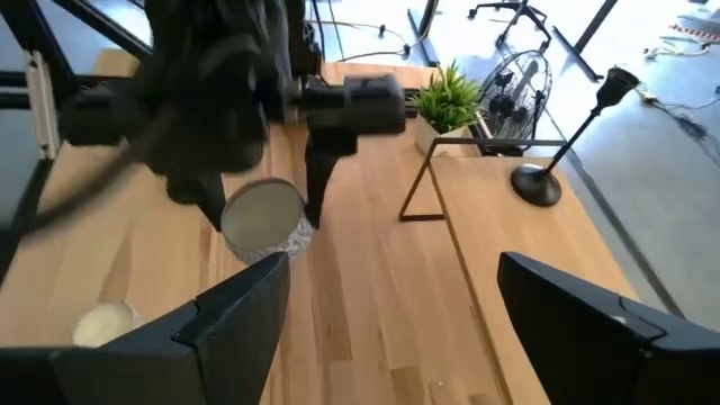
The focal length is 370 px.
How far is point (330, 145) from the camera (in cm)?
21.0
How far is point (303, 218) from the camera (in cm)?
24.3
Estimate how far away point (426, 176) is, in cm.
66.6
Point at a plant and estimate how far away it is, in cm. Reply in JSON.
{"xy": [446, 101], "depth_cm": 61.7}
